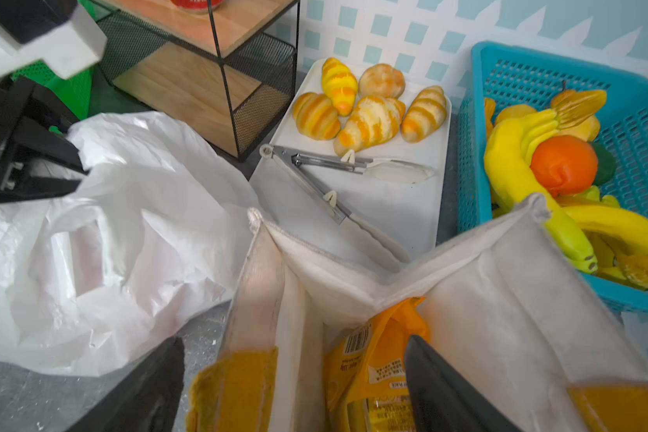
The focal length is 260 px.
Which border of the image, right or left, is nearer to the cream fabric tote @ column 517, row 302?
=> Right
Is the cream fabric tote @ column 517, row 302 in the direction the gripper goes when it moves right in the camera image?
=> Yes
